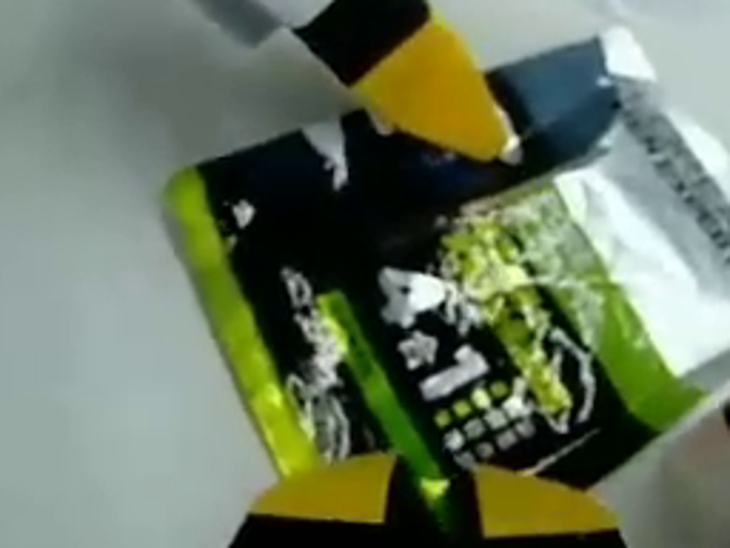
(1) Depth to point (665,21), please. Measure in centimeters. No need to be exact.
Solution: 22 cm
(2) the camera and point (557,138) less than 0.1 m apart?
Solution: No
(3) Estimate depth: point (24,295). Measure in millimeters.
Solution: 147 mm
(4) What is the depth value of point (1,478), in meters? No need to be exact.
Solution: 0.12 m
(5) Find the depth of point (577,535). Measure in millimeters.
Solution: 81 mm
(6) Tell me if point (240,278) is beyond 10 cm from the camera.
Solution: Yes
